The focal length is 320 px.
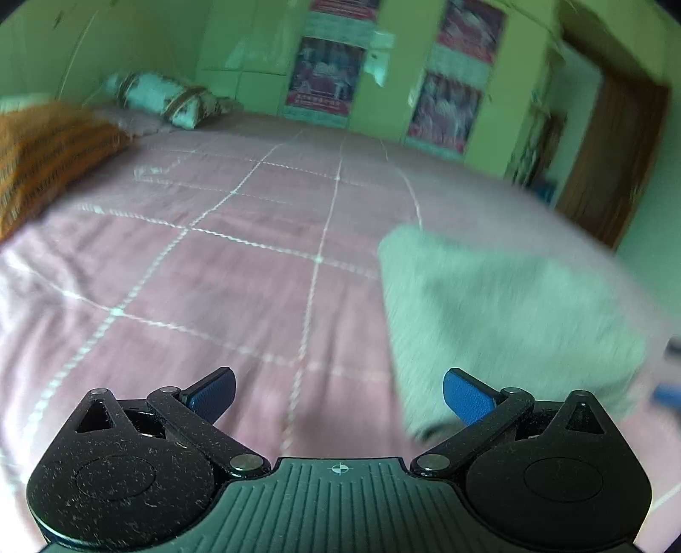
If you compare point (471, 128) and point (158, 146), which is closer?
point (158, 146)

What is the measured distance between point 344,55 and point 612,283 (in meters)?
1.652

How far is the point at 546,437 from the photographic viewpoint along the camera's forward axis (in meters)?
0.062

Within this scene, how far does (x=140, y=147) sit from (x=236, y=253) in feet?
1.548

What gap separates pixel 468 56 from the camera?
134.9cm

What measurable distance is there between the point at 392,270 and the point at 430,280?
4.2 cm

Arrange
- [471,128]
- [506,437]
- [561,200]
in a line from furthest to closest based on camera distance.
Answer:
[561,200] → [471,128] → [506,437]

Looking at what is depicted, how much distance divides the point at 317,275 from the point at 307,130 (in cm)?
88.9

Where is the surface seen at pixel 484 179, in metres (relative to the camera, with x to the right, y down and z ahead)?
(0.572, -0.462, 1.127)

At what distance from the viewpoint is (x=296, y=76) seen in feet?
4.780

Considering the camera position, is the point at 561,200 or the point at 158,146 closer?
the point at 158,146

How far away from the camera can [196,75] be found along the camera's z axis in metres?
1.396

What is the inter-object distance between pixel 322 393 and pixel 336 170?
1.772ft

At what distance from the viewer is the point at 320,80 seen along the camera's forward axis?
147.9 cm

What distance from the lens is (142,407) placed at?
8.2 cm

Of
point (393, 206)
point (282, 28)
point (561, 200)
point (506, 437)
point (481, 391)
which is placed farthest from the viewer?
point (561, 200)

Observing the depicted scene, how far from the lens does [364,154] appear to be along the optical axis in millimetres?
852

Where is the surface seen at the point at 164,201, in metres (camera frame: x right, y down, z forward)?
(-0.236, -0.125, 0.368)

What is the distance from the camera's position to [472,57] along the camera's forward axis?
134.9 cm

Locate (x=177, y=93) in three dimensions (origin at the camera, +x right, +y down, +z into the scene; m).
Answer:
(-0.449, -0.554, 0.664)

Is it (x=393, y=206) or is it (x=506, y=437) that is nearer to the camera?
(x=506, y=437)

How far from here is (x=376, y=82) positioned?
1.486 m
